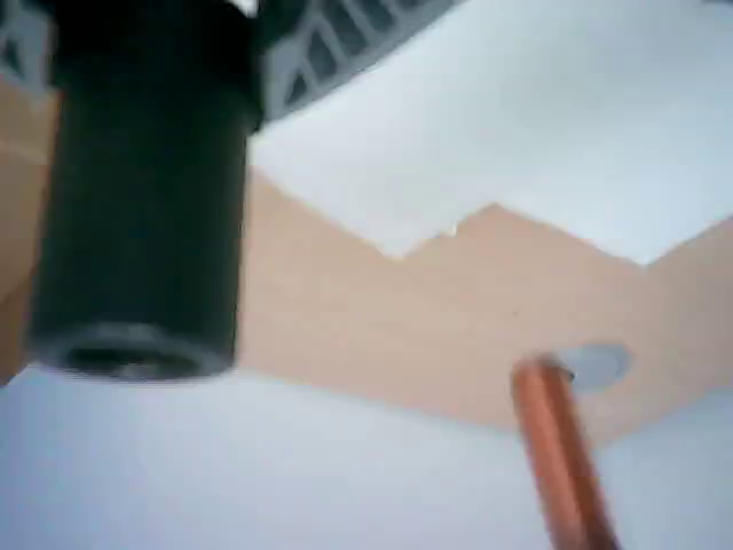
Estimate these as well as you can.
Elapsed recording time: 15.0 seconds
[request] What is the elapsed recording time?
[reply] The elapsed recording time is 15.0 seconds.
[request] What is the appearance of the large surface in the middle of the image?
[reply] Light tan, wood-like surface
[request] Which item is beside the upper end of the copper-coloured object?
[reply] A grey round disc
[request] Taking depth into account, what's the distance between the point at pixel column 143, row 218 and point column 136, row 323?
[reply] approx 1.7 centimetres
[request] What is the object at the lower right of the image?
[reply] A copper-coloured rod or tube
